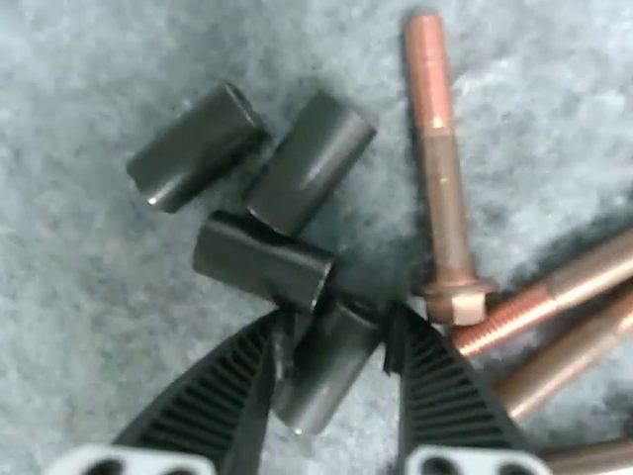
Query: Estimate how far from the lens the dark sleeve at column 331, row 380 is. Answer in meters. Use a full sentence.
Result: The distance between the lens and the dark sleeve at column 331, row 380 is 0.106 meters.
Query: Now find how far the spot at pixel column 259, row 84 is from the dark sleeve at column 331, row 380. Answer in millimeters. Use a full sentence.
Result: As the crow flies, the dark sleeve at column 331, row 380 to the spot at pixel column 259, row 84 is 72 millimeters.
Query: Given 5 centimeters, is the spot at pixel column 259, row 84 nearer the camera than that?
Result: No.
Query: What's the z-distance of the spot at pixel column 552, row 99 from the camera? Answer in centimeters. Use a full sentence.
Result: In this image, the depth of the spot at pixel column 552, row 99 is roughly 9.8 centimeters.
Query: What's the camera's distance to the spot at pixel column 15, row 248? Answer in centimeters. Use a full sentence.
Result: The distance between the lens and the spot at pixel column 15, row 248 is 11.8 centimeters.
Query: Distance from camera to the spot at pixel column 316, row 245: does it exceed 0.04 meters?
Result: Yes.
